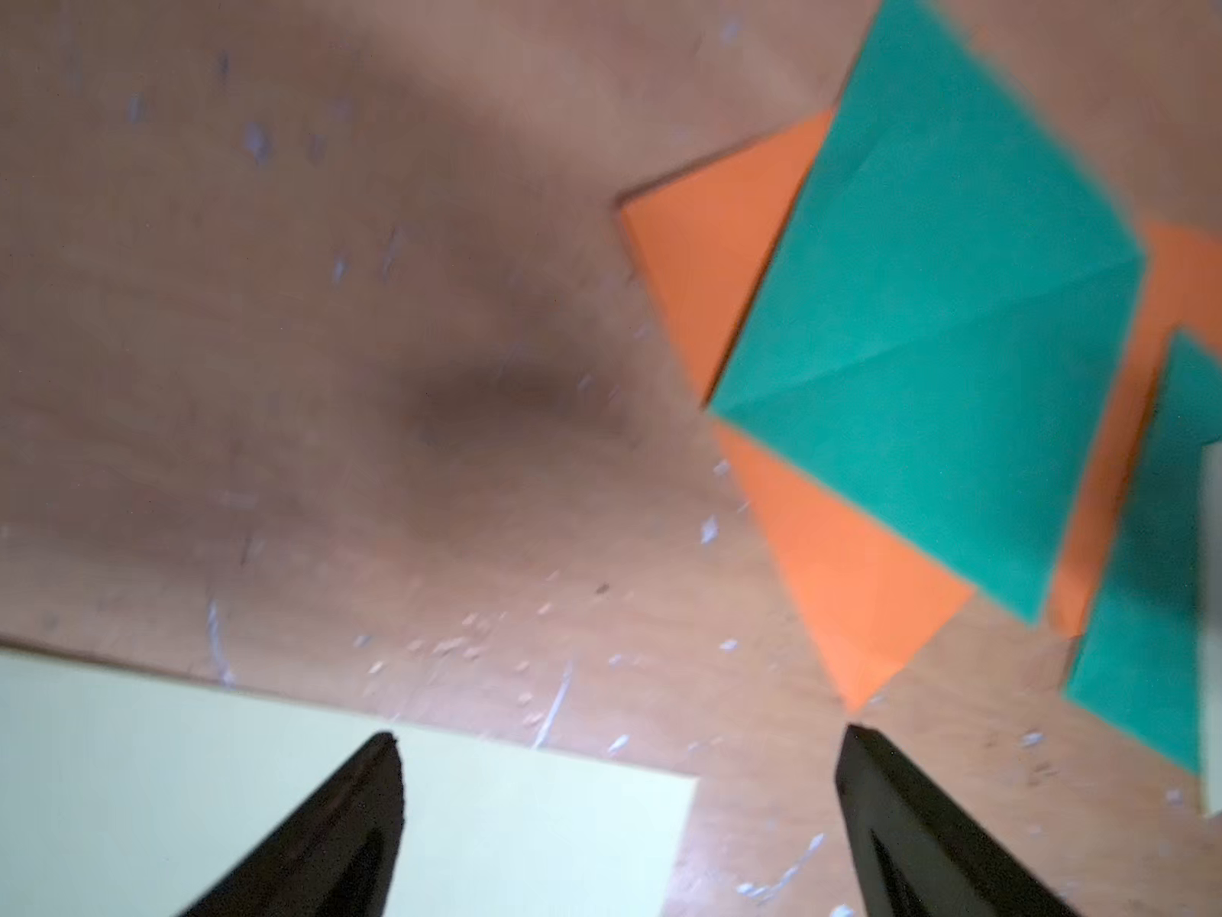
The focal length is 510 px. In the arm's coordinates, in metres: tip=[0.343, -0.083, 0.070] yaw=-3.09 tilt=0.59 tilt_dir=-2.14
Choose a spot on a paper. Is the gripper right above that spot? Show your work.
Paper: pixel (105, 781)
Where the gripper would land: (533, 636)
Offset right in the picture ≈ -0.107 m
Offset up in the picture ≈ -0.021 m
Picture right, in the arm's axes = (cos(yaw), sin(yaw)) = (cos(-3.09), sin(-3.09)) = (-0.999, -0.052)
Picture up, in the arm's axes = (-sin(yaw), cos(yaw)) = (0.052, -0.999)
Move = offset right · picture right + offset up · picture up = -0.107 · (-0.999, -0.052) + (-0.021) · (0.052, -0.999) = (0.106, 0.027) m
Target = tip + move = (0.343, -0.083) + (0.106, 0.027) = (0.449, -0.056) m
Length of the move = √(0.106² + 0.027²) = 0.109 m
Lined up (within 0.02 m)? 0.109 ≥ 0.02, so no
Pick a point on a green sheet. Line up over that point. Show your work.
Green sheet: pixel (919, 371)
Where the gripper would land: (533, 636)
Offset right in the picture ≈ 0.157 m
Offset up in the picture ≈ 0.085 m
Picture right, in the arm's axes = (cos(yaw), sin(yaw)) = (cos(-3.09), sin(-3.09)) = (-0.999, -0.052)
Picture up, in the arm's axes = (-sin(yaw), cos(yaw)) = (0.052, -0.999)
Move = offset right · picture right + offset up · picture up = 0.157 · (-0.999, -0.052) + 0.085 · (0.052, -0.999) = (-0.152, -0.093) m
Target = tip + move = (0.343, -0.083) + (-0.152, -0.093) = (0.191, -0.176) m
Length of the move = √((-0.152)² + (-0.093)²) = 0.178 m
Already lined up (within 0.02 m)? 0.178 ≥ 0.02, so no
